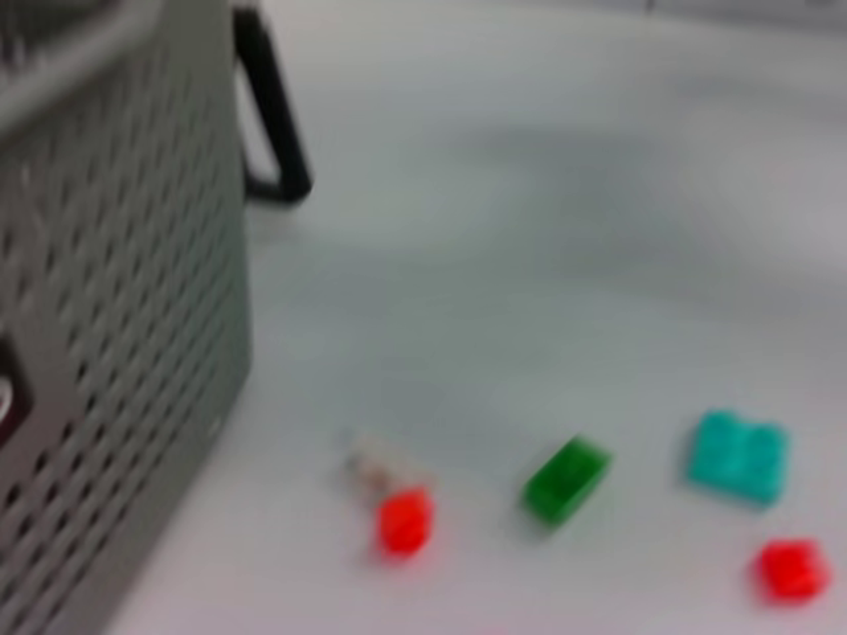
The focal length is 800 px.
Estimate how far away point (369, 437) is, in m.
0.309
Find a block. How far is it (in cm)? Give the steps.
Location: (563, 483)
Edge pixels: (537, 515), (593, 445)
Span in the image = √((593 − 537)² + (515 − 445)²) = 90 px
Real span ≈ 3.4 cm
Depth = focal length × real span ÷ span in the image = 800 × 3.4 ÷ 90 = 30.2 cm
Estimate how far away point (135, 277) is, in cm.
21.4
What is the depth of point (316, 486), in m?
0.292
